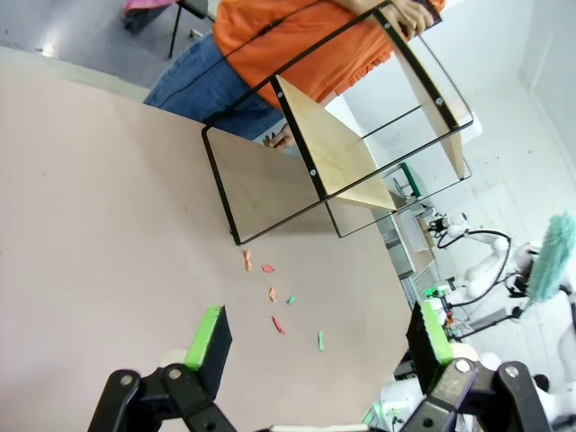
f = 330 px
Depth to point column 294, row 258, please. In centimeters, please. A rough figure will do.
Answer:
59 cm
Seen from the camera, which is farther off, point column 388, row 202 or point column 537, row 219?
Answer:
point column 537, row 219
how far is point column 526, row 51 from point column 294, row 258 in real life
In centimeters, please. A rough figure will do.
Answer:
429 cm
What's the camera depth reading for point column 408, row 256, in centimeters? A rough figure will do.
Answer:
201 cm
